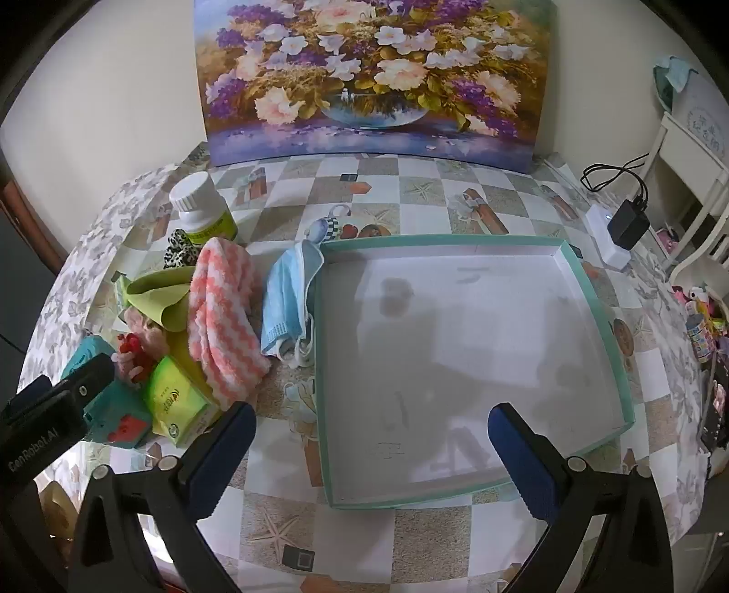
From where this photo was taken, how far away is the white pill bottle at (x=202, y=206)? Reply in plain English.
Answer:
The picture puts the white pill bottle at (x=202, y=206) at a depth of 9.2 inches.
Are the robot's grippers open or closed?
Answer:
Open
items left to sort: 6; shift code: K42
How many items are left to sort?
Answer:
6 items
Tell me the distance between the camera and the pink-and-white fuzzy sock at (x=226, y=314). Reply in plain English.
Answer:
The distance between the camera and the pink-and-white fuzzy sock at (x=226, y=314) comes out to 8.5 inches.
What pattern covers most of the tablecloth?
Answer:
Checkered squares with seashells and starfish
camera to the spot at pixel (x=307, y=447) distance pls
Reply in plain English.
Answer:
The camera is separated from the spot at pixel (x=307, y=447) by 8.1 inches.
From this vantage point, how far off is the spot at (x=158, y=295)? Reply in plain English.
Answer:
The spot at (x=158, y=295) has a depth from the camera of 8.1 inches.
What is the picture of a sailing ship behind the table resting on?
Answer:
The picture behind the table shows a bouquet of flowers, not a sailing ship.
